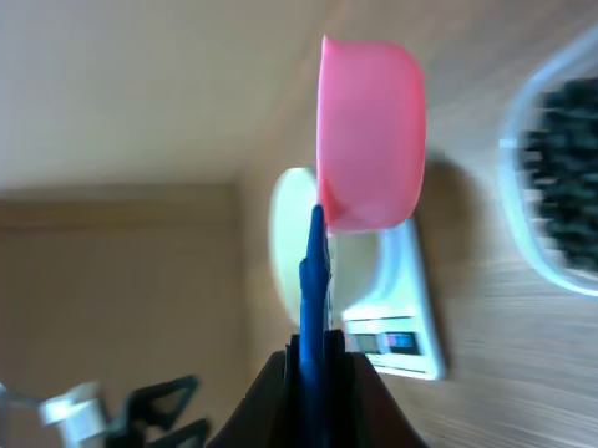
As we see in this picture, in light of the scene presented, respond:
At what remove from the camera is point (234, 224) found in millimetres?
1200

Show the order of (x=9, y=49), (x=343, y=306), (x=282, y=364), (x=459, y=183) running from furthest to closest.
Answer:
(x=9, y=49), (x=343, y=306), (x=459, y=183), (x=282, y=364)

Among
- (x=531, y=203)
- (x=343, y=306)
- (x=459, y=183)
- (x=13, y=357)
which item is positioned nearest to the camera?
(x=531, y=203)

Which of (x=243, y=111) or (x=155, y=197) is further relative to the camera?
(x=155, y=197)

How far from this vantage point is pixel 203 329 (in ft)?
3.67

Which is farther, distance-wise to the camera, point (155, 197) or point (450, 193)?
point (155, 197)

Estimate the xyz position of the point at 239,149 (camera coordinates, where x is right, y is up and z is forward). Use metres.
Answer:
(-0.140, 0.178, 0.983)

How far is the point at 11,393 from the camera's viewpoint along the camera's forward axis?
956mm

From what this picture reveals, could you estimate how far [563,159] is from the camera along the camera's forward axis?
0.19 m

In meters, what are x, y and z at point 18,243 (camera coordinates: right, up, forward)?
(-0.684, -0.047, 1.018)

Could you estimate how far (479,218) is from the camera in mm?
325

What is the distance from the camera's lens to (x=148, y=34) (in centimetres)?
56.9

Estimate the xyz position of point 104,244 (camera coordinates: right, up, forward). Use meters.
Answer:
(-0.506, -0.054, 1.078)

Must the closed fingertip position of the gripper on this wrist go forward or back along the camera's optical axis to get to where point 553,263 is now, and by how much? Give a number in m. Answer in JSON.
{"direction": "forward", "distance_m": 0.096}

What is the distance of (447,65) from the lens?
34.8 centimetres

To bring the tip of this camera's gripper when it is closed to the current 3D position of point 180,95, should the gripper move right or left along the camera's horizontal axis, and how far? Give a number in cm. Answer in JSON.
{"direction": "left", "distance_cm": 21.3}

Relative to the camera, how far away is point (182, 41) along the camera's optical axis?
589 millimetres

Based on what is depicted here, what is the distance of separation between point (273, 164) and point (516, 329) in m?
0.61

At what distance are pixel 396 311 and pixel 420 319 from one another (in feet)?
0.12

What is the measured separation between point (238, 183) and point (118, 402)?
633mm

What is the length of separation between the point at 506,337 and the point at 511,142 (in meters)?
0.17

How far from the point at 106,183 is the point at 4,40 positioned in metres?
0.56

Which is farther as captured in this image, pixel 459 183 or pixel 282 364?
pixel 459 183

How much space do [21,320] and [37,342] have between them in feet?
0.21

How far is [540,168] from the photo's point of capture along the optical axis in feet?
0.65

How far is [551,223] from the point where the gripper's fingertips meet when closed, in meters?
0.16

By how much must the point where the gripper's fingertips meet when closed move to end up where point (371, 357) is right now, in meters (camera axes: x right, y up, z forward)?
(0.081, -0.123, 0.376)
